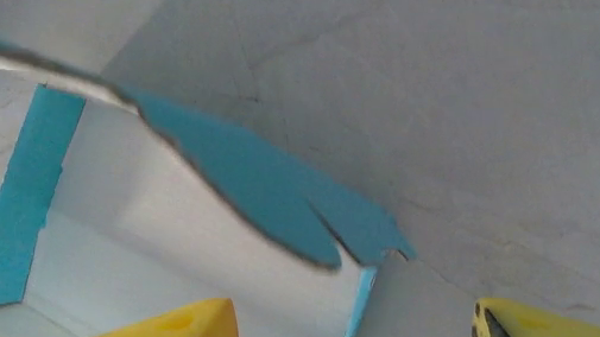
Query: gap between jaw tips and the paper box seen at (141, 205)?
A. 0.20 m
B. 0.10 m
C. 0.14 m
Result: A
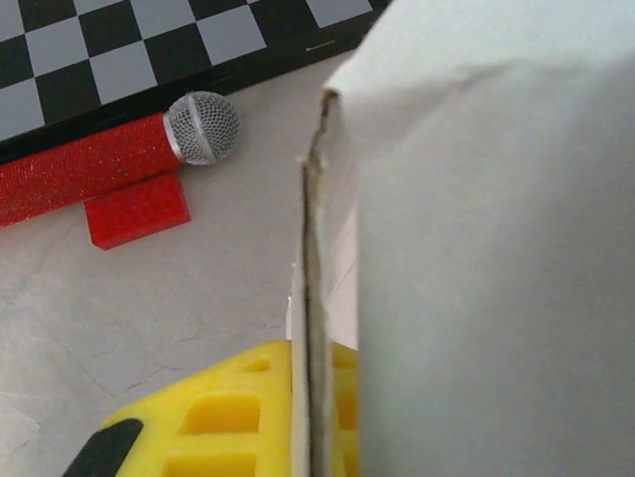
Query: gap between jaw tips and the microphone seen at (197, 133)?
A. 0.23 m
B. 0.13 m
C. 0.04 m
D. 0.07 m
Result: A
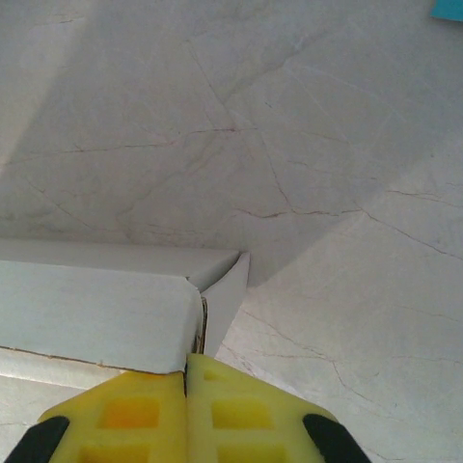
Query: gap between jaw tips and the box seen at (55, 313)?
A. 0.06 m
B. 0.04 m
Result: B
